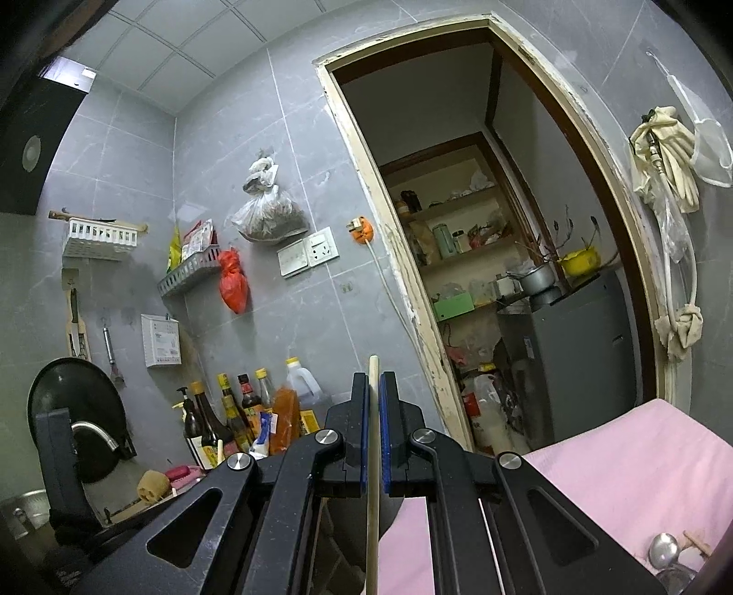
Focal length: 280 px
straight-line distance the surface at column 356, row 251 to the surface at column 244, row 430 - 59 centimeters
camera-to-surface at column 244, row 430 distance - 69 centimeters
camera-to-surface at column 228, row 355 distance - 81 centimeters
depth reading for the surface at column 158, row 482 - 46 centimeters
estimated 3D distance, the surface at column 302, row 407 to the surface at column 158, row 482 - 47 centimeters
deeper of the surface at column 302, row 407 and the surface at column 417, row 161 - the surface at column 417, row 161
